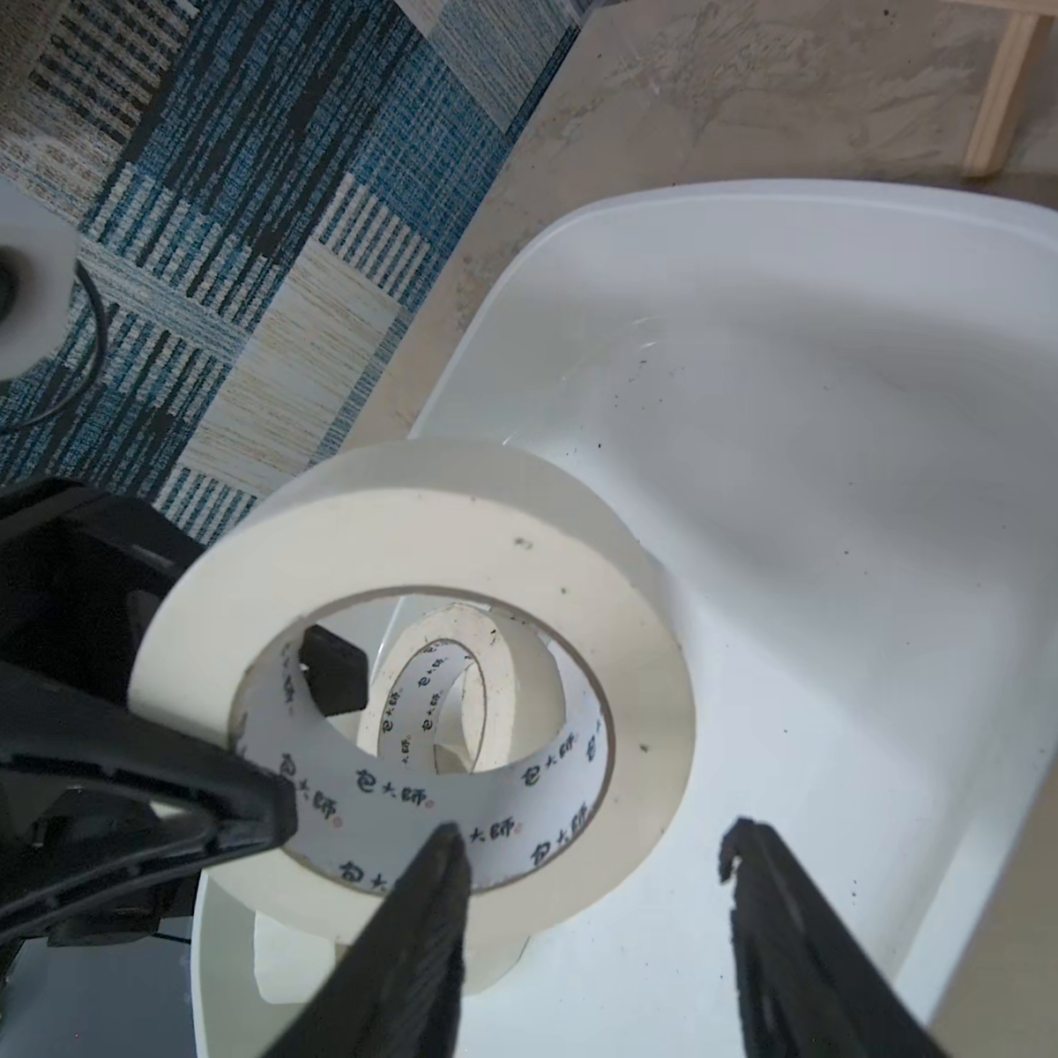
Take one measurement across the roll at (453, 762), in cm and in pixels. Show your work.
True size: about 11.1 cm
Edge pixels: (311, 471), (536, 931)
Size in pixels = sqrt((536 - 311)^2 + (931 - 471)^2) = 512 px
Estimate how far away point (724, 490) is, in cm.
32.5
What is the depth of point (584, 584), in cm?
10.9
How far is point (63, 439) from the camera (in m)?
0.547
